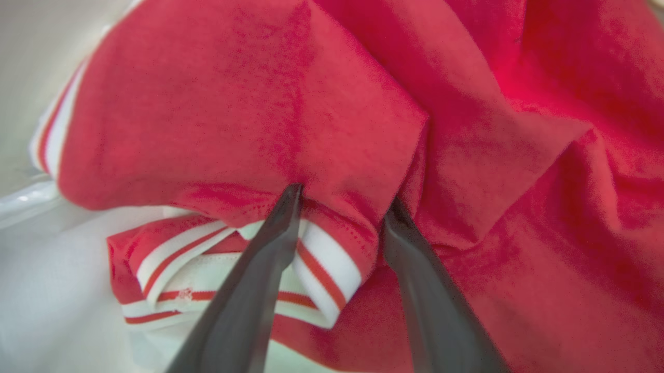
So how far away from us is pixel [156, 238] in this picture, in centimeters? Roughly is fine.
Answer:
11
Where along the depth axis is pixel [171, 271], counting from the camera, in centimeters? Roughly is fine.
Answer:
10
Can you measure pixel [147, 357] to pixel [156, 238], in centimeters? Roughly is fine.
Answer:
6
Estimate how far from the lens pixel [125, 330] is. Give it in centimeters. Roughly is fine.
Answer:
11
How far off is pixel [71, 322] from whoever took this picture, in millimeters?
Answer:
95
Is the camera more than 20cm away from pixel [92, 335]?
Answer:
no
